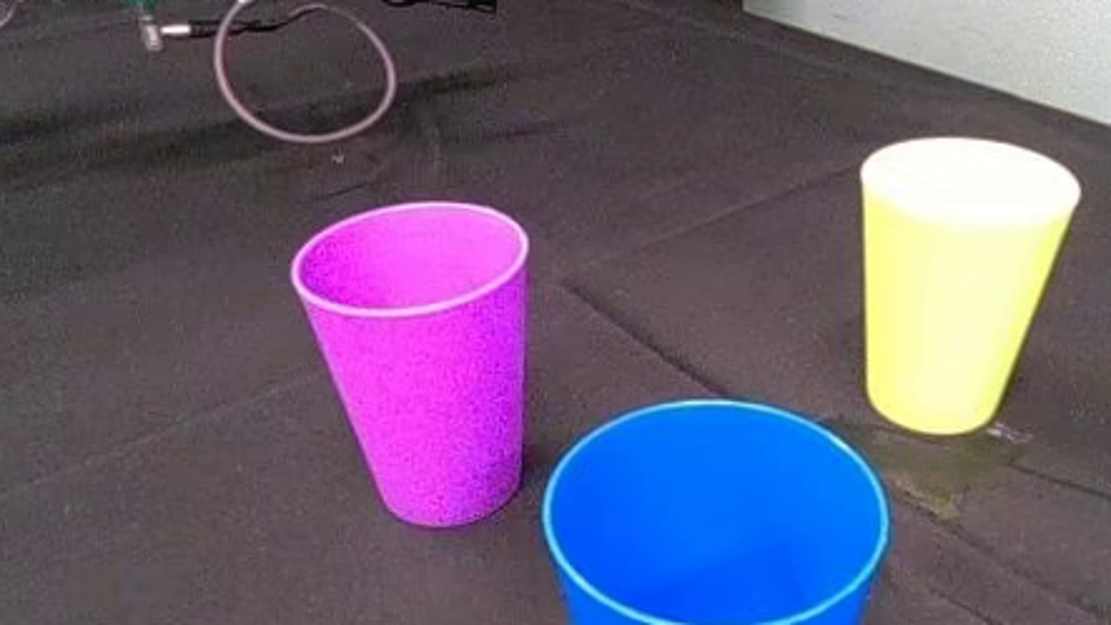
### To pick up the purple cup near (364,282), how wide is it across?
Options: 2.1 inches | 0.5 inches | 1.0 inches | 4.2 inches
2.1 inches

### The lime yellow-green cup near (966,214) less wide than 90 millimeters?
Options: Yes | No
Yes

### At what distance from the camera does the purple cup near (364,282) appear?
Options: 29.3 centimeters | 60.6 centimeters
29.3 centimeters

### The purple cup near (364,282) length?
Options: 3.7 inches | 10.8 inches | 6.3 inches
3.7 inches

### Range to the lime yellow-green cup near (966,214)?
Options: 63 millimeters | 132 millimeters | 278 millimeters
278 millimeters

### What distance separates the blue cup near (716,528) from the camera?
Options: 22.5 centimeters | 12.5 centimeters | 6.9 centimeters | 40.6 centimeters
22.5 centimeters

